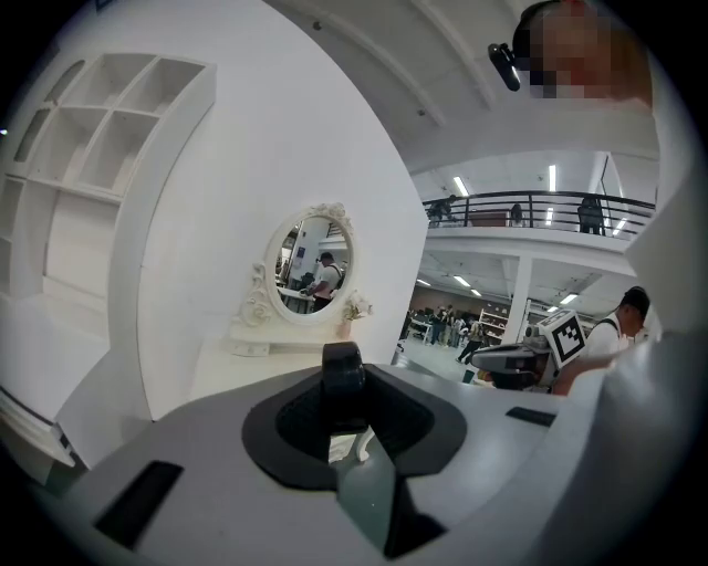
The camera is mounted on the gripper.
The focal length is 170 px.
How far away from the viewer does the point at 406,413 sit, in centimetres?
6.2 centimetres
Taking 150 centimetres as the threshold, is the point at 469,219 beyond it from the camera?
Yes
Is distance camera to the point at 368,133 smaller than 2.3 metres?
Yes
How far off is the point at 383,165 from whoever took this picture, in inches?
43.6 inches
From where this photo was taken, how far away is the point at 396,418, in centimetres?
6.8 centimetres
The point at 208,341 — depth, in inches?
24.4 inches
